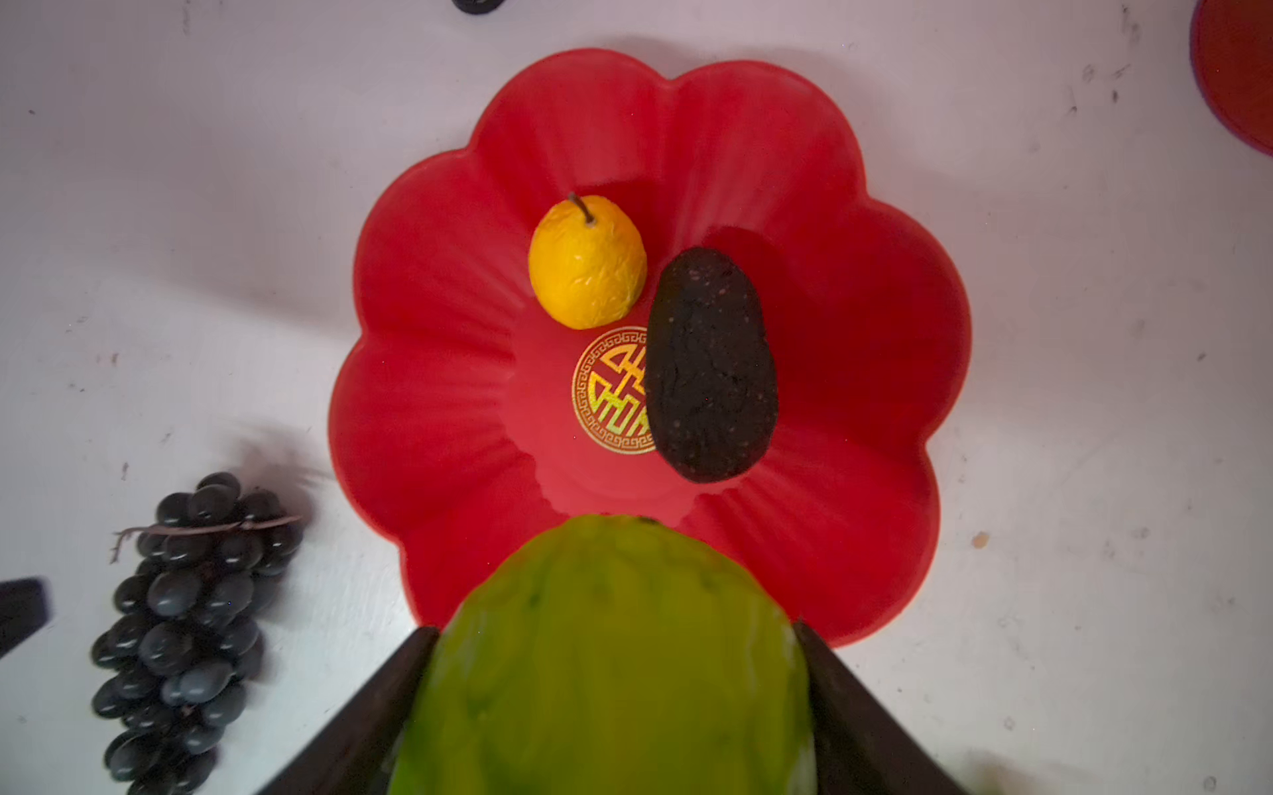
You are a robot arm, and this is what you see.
**Question:** Is the pixel column number of the red fruit bowl seen at 860,345 lower than that of the image's centre column?
**Answer:** no

**Question:** If the bumpy lime-green fruit seen at 610,688 is ranked as more distant from the camera than the small yellow-orange fruit seen at 587,262, is that ranking correct or wrong?
**Answer:** wrong

**Question:** To set a cup down right next to the red fruit bowl seen at 860,345, which side of the image should it go on, left or right?
**Answer:** right

